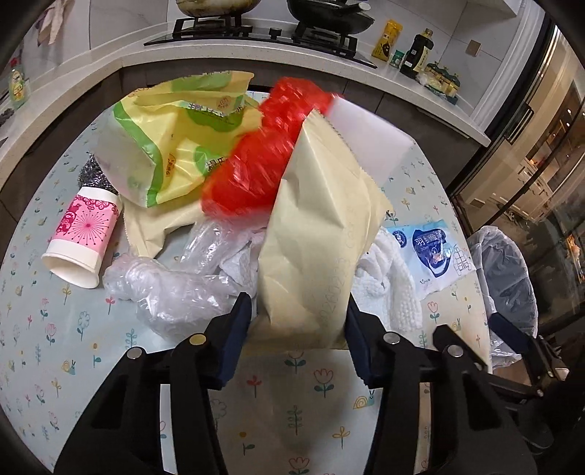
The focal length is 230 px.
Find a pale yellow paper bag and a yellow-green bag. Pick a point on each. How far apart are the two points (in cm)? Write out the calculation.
Pale yellow paper bag: at (318, 226), depth: about 10.5 cm
Yellow-green bag: at (176, 135), depth: about 13.3 cm
Offset in the image plane: about 11.6 cm
Depth offset = 13.3 - 10.5 = 2.8 cm
Total distance = sqrt(offset in the image plane^2 + depth offset^2) = sqrt(11.6^2 + 2.8^2) = 11.9 cm
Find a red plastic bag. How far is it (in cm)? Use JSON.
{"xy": [255, 164], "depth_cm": 12.4}
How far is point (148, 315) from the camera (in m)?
0.11
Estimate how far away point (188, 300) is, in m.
0.12
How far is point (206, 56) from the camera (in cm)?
41.0
